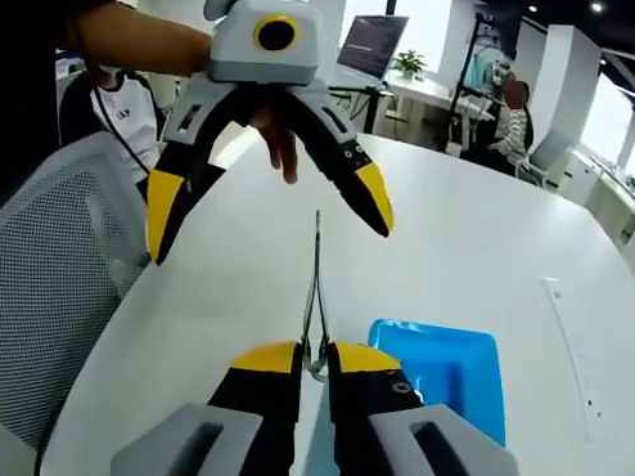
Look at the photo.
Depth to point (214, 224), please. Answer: 13.6 inches
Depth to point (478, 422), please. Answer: 6.4 inches
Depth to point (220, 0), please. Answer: 4.7 inches
